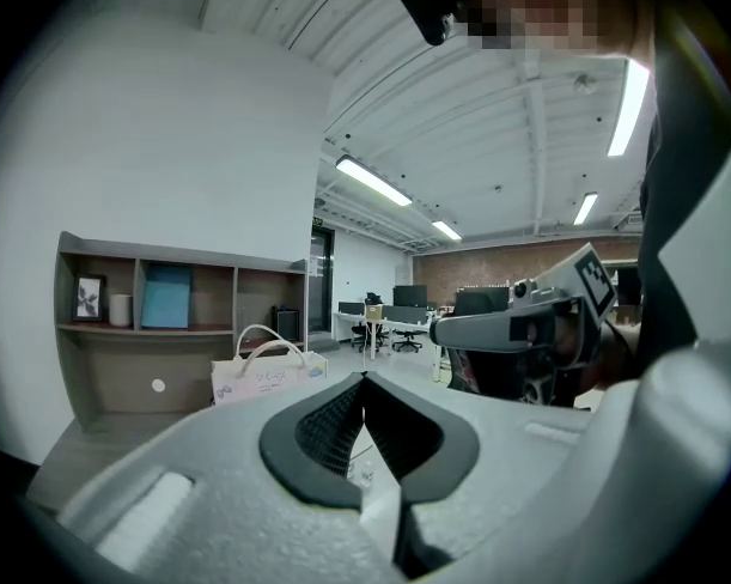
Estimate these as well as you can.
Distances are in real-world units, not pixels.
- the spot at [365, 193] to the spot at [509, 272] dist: 394 cm
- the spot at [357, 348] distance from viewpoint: 380 cm
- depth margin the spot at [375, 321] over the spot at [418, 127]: 169 cm
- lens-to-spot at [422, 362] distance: 301 cm
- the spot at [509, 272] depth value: 381 cm
